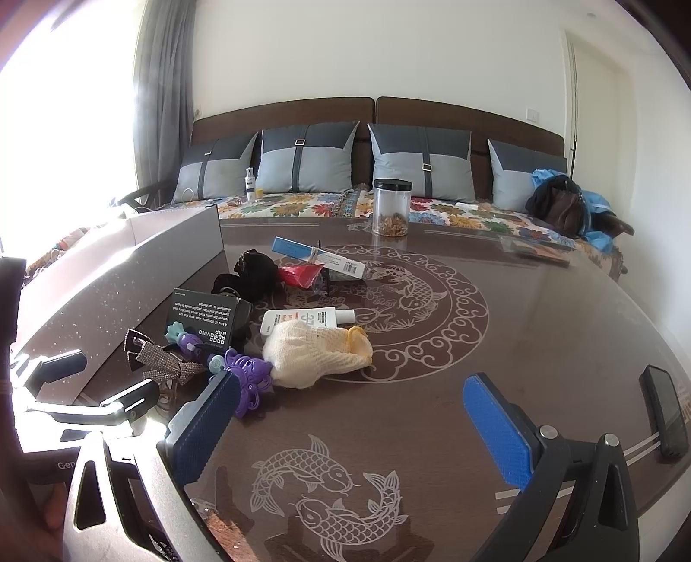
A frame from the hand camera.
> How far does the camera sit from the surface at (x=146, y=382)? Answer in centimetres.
Around 13.0 centimetres.
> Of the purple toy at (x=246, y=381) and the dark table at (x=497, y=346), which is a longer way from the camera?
The dark table is the farther one.
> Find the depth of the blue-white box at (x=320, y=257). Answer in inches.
The blue-white box at (x=320, y=257) sits about 14.7 inches away.
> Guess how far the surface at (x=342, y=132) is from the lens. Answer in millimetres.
The depth is 1248 millimetres.
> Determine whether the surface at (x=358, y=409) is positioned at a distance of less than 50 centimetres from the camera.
yes
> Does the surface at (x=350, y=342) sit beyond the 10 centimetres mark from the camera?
yes
